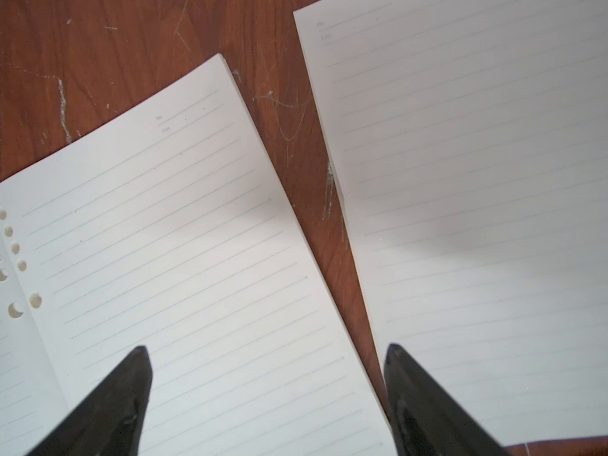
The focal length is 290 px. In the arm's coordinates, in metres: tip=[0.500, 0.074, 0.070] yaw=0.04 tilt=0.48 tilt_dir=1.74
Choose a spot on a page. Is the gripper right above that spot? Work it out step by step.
Page: at (521, 224)
Where the gripper would land: (284, 305)
Error right in the image ≈ 0.114 m
Error up in the image ≈ 0.040 m
Image right, in the arm's axes = (cos(yaw), sin(yaw)) = (cos(0.04), sin(0.04)) = (0.999, 0.040)
Image up, in the arm's axes = (-sin(yaw), cos(yaw)) = (-0.040, 0.999)
Move = error right * image right + error up * image up = 0.114 * (0.999, 0.040) + 0.040 * (-0.040, 0.999) = (0.112, 0.045) m
Target = tip + move = (0.500, 0.074) + (0.112, 0.045) = (0.612, 0.119) m
Length of the move = sqrt(0.112^2 + 0.045^2) = 0.121 m
Lined up (within 0.02 m)? 0.121 >= 0.02, so no
